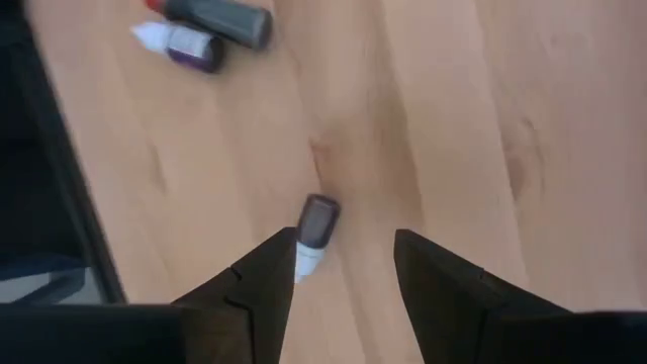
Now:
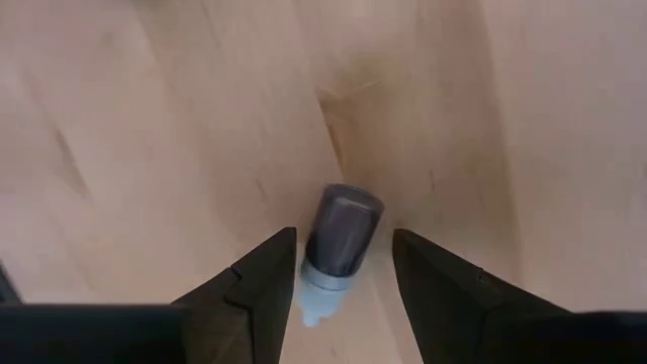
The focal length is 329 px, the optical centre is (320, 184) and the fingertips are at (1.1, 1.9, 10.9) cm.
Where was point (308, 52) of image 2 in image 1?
[306, 114]
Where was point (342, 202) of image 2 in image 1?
[317, 203]
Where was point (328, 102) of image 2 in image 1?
[315, 147]
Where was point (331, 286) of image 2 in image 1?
[310, 254]
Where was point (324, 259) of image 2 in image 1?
[304, 236]
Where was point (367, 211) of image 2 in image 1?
[330, 208]
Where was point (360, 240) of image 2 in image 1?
[325, 225]
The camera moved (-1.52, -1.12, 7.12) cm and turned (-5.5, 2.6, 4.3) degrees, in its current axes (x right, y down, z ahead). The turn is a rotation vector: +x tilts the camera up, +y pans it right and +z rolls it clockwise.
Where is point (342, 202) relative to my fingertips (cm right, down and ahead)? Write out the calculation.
Match in image 1: (317, 203)
Lens distortion: small
Without the rotation = (317, 203) rotated by (5.5, -2.6, -4.3) degrees = (302, 172)
Disparity in x = 302 - 342 = -40 px
Pixels from centre = 302 - 320 = -18 px
Depth = (focal length · move right - pixels from centre · move ahead) / disparity = (329 · (-1.52) - (-18) · 7.12) / (-40) = (-500.08 - (-128.16)) / (-40) = -371.92 / (-40) = 9.3 cm
Right of the camera = (x - centre x) · depth / focal length = (342 - 320) · 9.3 / 329 = 0.6 cm
Down from the camera = (y - centre y) · depth / focal length = (202 - 184) · 9.3 / 329 = 0.5 cm
From the fingertips = (right, down, depth) - fingertips = (0.6, 0.5, 9.3) - (1.1, 1.9, 10.9) = (-0.5, -1.4, -1.6) cm
Between the fingers? no
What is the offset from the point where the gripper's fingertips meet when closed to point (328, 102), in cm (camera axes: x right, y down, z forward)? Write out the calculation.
Match in image 1: (315, 147)
Lens distortion: small
Without the rotation = (315, 147) rotated by (5.5, -2.6, -4.3) degrees = (296, 116)
Disparity in x = 296 - 328 = -32 px
Pixels from centre = 296 - 320 = -24 px
Depth = (focal length · move right - pixels from centre · move ahead) / disparity = (329 · (-1.52) - (-24) · 7.12) / (-32) = (-500.08 - (-170.88)) / (-32) = -329.2 / (-32) = 10.3 cm
Right of the camera = (x - centre x) · depth / focal length = (328 - 320) · 10.3 / 329 = 0.3 cm
Down from the camera = (y - centre y) · depth / focal length = (102 - 184) · 10.3 / 329 = -2.6 cm
From the fingertips = (right, down, depth) - fingertips = (0.3, -2.6, 10.3) - (1.1, 1.9, 10.9) = (-0.8, -4.5, -0.6) cm
Between the fingers? no
